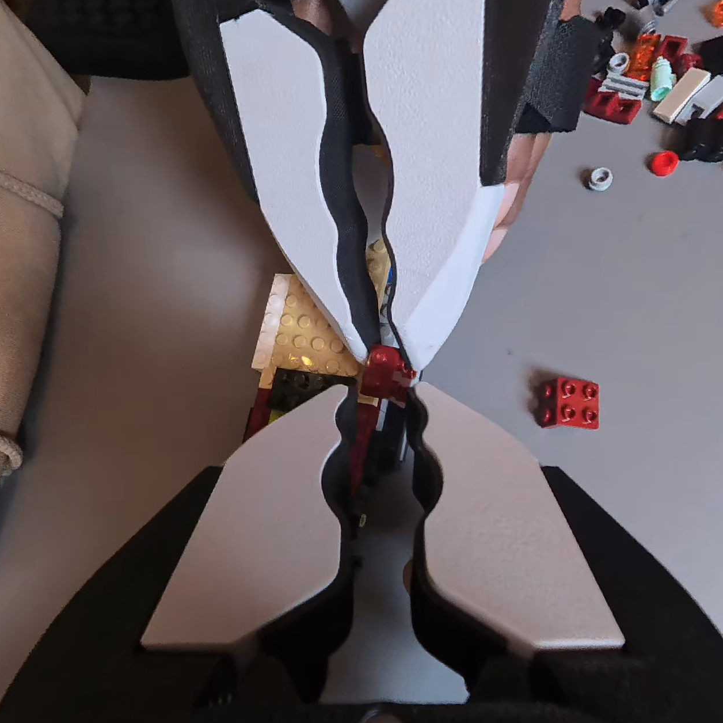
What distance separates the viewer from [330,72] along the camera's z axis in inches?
4.68

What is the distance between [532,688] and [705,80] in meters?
0.201

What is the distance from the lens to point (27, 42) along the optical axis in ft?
0.934

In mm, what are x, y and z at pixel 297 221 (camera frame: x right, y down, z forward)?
(-17, -36, 134)

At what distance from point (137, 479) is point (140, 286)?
0.100 metres

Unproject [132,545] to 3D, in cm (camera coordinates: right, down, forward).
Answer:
(-3.8, 3.2, 7.6)

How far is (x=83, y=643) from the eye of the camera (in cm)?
6.0

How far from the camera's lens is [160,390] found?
0.744ft

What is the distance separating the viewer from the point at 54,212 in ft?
0.894

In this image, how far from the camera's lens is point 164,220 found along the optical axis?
0.260m

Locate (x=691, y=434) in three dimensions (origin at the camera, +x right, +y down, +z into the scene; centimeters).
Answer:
(10.5, 2.5, 14.1)

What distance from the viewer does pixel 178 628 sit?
0.062 m

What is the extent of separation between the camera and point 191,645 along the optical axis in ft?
0.195

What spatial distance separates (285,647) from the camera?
0.063m
